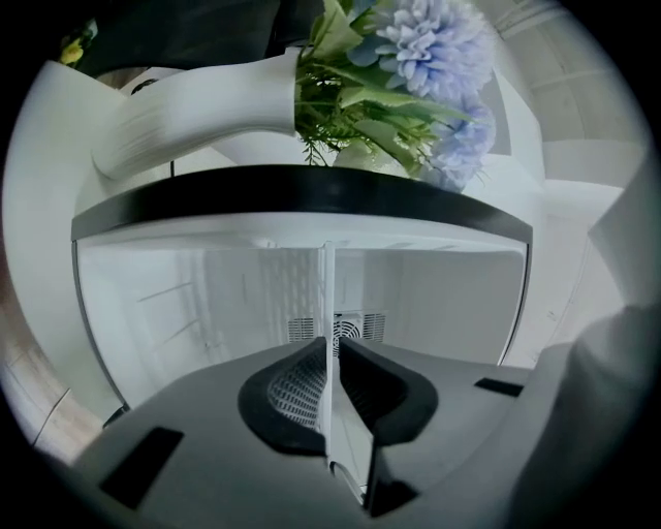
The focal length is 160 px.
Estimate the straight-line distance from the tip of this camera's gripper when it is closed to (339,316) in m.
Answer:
0.164

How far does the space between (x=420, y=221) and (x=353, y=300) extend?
0.744 feet

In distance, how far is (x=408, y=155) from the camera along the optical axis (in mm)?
79

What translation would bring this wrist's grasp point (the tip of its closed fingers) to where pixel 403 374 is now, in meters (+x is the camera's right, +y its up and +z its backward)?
(0.024, 0.003, 0.053)

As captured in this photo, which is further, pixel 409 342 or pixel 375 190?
pixel 409 342

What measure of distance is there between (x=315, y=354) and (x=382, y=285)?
0.218 m

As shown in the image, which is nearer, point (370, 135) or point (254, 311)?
point (370, 135)

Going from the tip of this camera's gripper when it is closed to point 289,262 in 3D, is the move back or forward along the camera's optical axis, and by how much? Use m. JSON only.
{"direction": "forward", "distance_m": 0.142}

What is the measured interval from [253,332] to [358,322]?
19.2 centimetres

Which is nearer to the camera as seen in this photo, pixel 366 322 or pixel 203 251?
pixel 203 251

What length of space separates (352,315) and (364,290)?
5.0 cm

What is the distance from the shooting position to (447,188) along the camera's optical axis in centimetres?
7.3

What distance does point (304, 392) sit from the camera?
0.244ft

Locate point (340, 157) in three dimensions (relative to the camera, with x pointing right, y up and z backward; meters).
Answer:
(0.008, 0.091, -0.119)

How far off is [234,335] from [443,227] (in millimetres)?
320

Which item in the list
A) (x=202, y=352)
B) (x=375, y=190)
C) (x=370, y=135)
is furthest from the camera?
(x=202, y=352)

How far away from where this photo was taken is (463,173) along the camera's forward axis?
0.211 ft

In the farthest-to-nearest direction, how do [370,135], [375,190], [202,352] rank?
[202,352], [370,135], [375,190]

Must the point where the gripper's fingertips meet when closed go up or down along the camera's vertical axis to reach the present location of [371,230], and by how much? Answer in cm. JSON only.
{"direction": "up", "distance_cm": 6.6}

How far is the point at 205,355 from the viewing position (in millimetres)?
203

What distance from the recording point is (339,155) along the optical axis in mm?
119

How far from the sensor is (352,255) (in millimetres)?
262

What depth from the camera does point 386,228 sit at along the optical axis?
61 mm

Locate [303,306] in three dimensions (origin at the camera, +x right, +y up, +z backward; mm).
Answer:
(-49, -76, -261)

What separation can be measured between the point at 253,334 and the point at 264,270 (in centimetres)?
11.9

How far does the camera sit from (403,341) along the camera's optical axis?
26.4 centimetres

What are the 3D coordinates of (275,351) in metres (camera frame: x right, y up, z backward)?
(-0.033, -0.053, -0.082)
